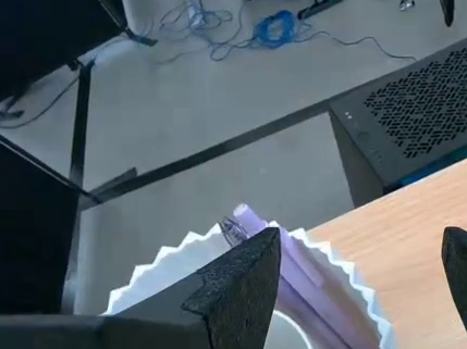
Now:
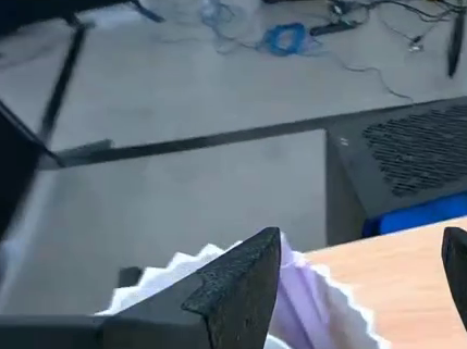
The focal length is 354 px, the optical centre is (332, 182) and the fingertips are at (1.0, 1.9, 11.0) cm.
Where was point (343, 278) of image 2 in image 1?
[353, 245]
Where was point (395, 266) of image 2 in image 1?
[403, 222]
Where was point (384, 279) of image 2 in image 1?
[394, 237]
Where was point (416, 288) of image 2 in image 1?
[429, 239]
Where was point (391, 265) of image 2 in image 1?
[399, 222]
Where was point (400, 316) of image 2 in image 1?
[410, 274]
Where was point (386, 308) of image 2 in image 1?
[397, 266]
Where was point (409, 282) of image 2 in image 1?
[422, 234]
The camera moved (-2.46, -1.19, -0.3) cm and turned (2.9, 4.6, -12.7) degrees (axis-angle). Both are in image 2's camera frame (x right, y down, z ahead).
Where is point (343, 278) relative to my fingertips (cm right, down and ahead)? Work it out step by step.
Same point in image 1: (353, 245)
Lens distortion: small
With the camera's turn undone = (353, 245) rotated by (-2.9, -4.6, 12.7) degrees = (308, 264)
Shift in x = 308 - 343 = -35 px
Pixels from centre = 308 - 332 = -24 px
Depth = (focal length · move right - pixels from centre · move ahead) / shift = (354 · (-2.46) - (-24) · (-0.3)) / (-35) = (-870.84 - 7.2) / (-35) = -878.04 / (-35) = 25.1 cm
Right of the camera = (x - centre x) · depth / focal length = (343 - 332) · 25.1 / 354 = 0.8 cm
Down from the camera = (y - centre y) · depth / focal length = (278 - 182) · 25.1 / 354 = 6.8 cm
From the fingertips = (right, down, depth) - fingertips = (0.8, 6.8, 25.1) - (1.0, 1.9, 11.0) = (-0.2, 4.9, 14.1) cm
Between the fingers? no
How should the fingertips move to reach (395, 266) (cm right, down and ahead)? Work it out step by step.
Same point in image 1: (403, 222)
Lens distortion: small
With the camera's turn undone = (403, 222) rotated by (-2.9, -4.6, 12.7) degrees = (362, 251)
Shift in x = 362 - 395 = -33 px
Pixels from centre = 362 - 332 = 30 px
Depth = (focal length · move right - pixels from centre · move ahead) / shift = (354 · (-2.46) - 30 · (-0.3)) / (-33) = (-870.84 - (-9)) / (-33) = -861.84 / (-33) = 26.1 cm
Right of the camera = (x - centre x) · depth / focal length = (395 - 332) · 26.1 / 354 = 4.6 cm
Down from the camera = (y - centre y) · depth / focal length = (266 - 182) · 26.1 / 354 = 6.2 cm
From the fingertips = (right, down, depth) - fingertips = (4.6, 6.2, 26.1) - (1.0, 1.9, 11.0) = (3.6, 4.3, 15.1) cm
Between the fingers? no
